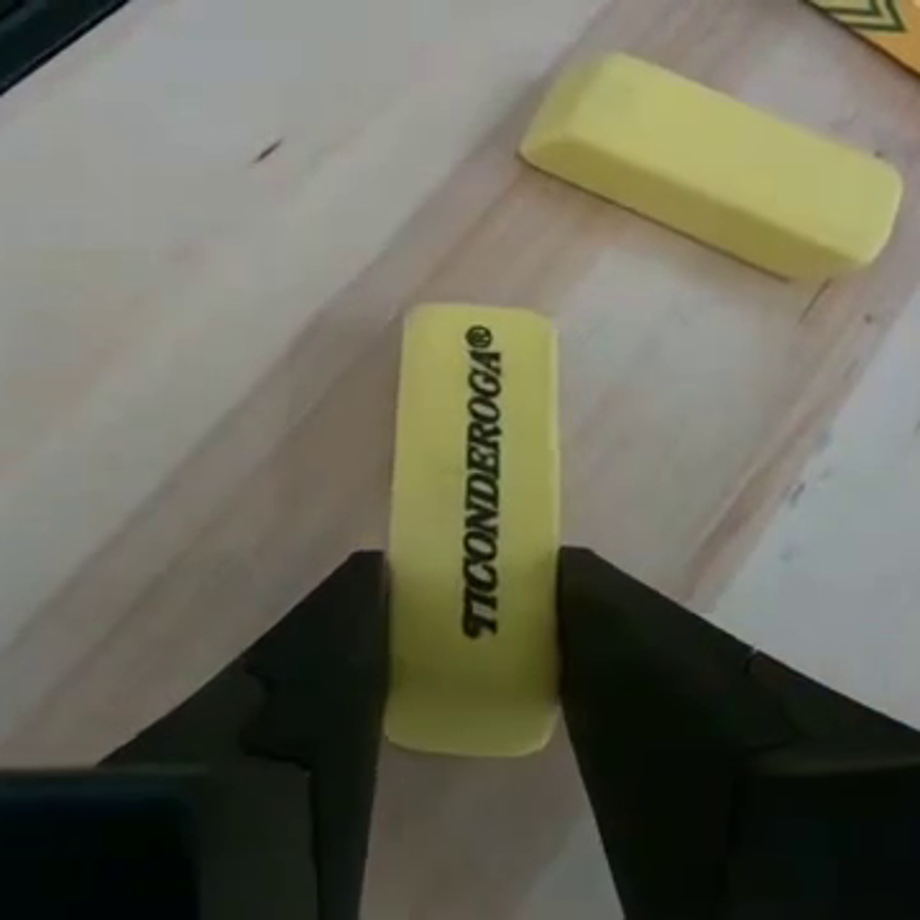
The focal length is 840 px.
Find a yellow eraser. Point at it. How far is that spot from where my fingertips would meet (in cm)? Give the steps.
Where the fingertips would meet: at (486, 594), depth: about 10.9 cm
Yellow eraser: at (780, 195), depth: about 12.7 cm
Forward = object depth - fingertip depth = 12.7 - 10.9 = 1.8 cm
Right of the fingertips: about 4.7 cm
Down from the fingertips: about -5.8 cm
Total distance = sqrt(forward^2 + right^2 + down^2) = sqrt(1.8^2 + 4.7^2 + (-5.8)^2) = 7.7 cm
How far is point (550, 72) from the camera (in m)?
0.148
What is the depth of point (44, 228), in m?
0.130
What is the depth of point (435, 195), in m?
0.137
